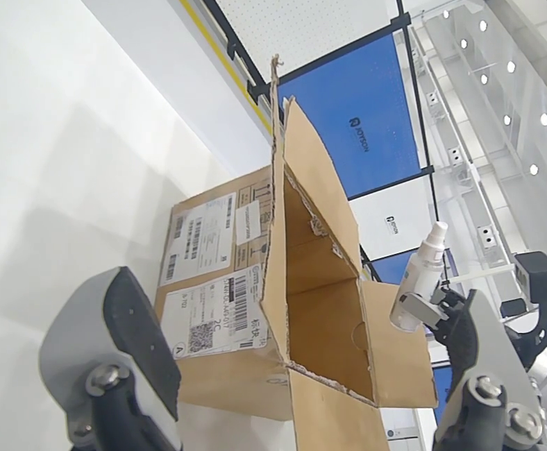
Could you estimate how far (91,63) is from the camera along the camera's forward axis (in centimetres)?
40.2

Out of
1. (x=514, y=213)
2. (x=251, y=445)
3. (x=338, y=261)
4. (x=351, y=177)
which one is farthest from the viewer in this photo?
(x=514, y=213)

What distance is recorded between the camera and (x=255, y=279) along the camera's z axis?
31.2 centimetres

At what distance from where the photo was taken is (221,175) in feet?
1.915

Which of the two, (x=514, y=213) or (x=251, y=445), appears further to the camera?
(x=514, y=213)

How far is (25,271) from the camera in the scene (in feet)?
0.869

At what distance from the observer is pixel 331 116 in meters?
2.795

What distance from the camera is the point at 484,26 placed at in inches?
276.16

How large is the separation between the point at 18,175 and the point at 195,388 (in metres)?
0.241

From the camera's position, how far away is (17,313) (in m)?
0.248

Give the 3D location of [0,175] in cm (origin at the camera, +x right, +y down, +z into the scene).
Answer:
(-21.3, -3.8, 27.6)

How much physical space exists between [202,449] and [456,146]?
7.456m

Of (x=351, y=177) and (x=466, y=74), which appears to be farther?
(x=466, y=74)

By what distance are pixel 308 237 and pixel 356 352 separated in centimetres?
21.4

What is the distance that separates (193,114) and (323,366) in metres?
1.578

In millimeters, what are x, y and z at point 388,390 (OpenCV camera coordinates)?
(184, 263, 485)

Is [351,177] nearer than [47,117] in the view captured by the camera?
No

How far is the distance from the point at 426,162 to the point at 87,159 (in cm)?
330.7

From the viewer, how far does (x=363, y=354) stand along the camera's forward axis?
1.701 feet

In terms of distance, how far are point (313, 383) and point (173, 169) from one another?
1.104 feet

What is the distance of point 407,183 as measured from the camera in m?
3.380

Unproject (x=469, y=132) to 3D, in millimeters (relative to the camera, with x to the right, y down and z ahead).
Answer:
(4268, -2056, 7177)

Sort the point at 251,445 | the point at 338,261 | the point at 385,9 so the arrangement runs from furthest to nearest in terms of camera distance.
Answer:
1. the point at 385,9
2. the point at 338,261
3. the point at 251,445
